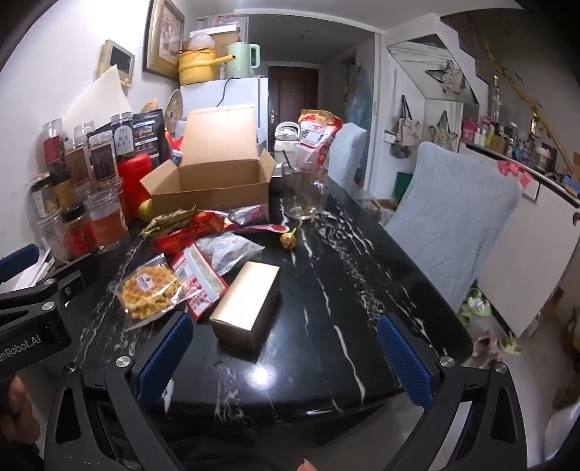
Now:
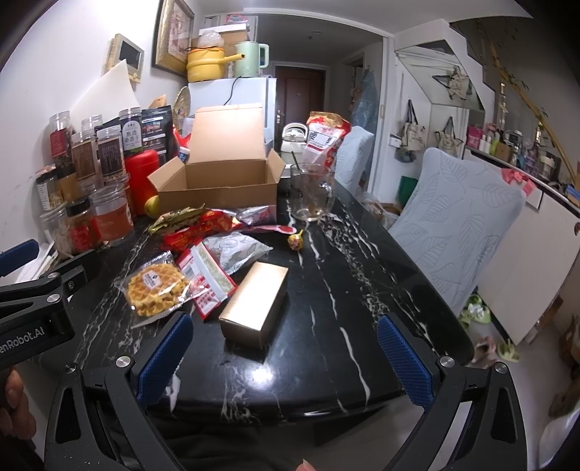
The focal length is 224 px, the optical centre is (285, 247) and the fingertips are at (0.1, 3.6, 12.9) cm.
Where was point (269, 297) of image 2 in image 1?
[260, 297]
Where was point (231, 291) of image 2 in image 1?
[222, 292]
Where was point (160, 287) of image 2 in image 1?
[153, 289]
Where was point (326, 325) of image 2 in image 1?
[319, 325]
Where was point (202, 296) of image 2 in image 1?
[195, 297]
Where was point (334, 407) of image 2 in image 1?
[329, 406]
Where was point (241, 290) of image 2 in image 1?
[233, 290]
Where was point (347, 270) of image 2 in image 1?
[341, 267]
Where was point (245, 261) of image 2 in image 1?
[237, 261]
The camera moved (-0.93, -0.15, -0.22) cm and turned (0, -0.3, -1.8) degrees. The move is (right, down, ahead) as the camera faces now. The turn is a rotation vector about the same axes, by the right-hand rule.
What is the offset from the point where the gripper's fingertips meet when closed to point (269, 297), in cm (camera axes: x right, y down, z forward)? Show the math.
Same point in image 1: (260, 297)
Lens distortion: small
Corrected for the turn = (260, 297) rotated by (0, 0.3, 1.8) degrees = (260, 296)
Parallax in x = 260 − 269 = -9 px, too small to triangulate
Estimated depth ≈ 23.2 cm
Right of the camera = (x − centre x) × depth ÷ focal length = (269 − 285) × 23.2 ÷ 224 = -1.7 cm
Down from the camera = (y − centre y) × depth ÷ focal length = (297 − 247) × 23.2 ÷ 224 = 5.2 cm
From the fingertips = (right, down, depth) − fingertips = (-1.7, 5.2, 23.2) − (0.1, 3.6, 12.9) = (-1.8, 1.6, 10.3) cm
If I closed now, would that point be between the fingertips? no
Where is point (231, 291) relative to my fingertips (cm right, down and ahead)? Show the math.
Same point in image 1: (222, 292)
Lens distortion: small
Corrected for the turn = (222, 292) rotated by (0, 0.3, 1.8) degrees = (222, 290)
Parallax in x = 222 − 231 = -9 px, too small to triangulate
Estimated depth ≈ 25.5 cm
Right of the camera ≈ -6.4 cm
Down from the camera ≈ 5.2 cm
From the fingertips = (right, down, depth) − fingertips = (-6.4, 5.2, 25.5) − (0.1, 3.6, 12.9) = (-6.5, 1.6, 12.6) cm
If I closed now, would that point be between the fingertips? no
